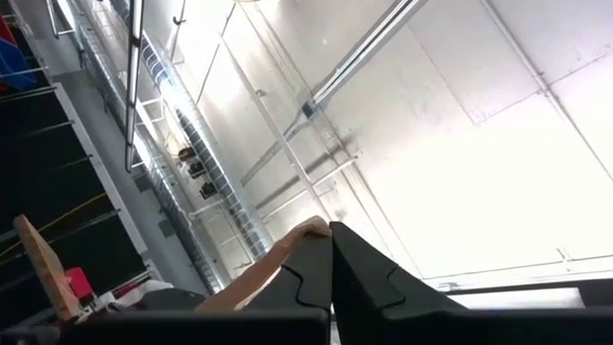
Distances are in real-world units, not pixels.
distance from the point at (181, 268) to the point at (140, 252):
3 ft
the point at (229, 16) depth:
11 ft
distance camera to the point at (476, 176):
7 ft
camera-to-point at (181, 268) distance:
18 ft
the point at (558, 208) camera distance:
6 ft
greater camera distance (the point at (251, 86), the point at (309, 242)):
The point at (251, 86)
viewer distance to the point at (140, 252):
16 ft
